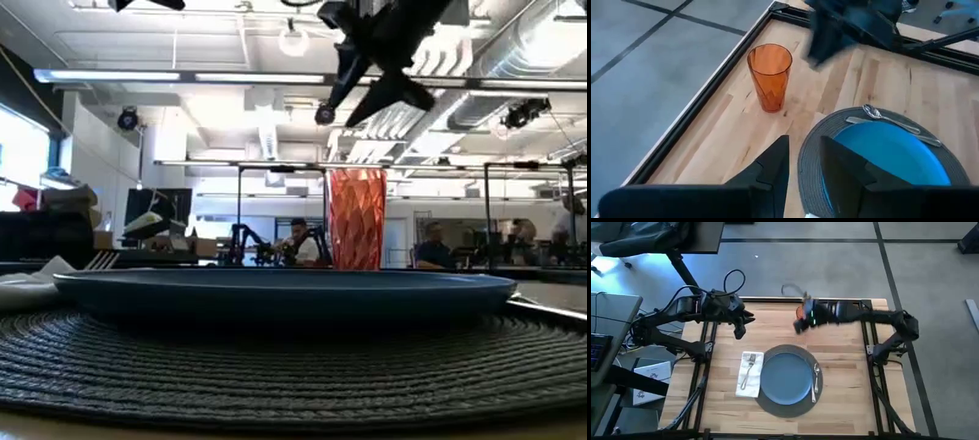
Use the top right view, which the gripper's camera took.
- Tell me how long the orange tumbler located at (770, 75) is, end to end.
- 15cm
- Estimate how far from the lens the orange tumbler located at (770, 75) is.
- 39cm
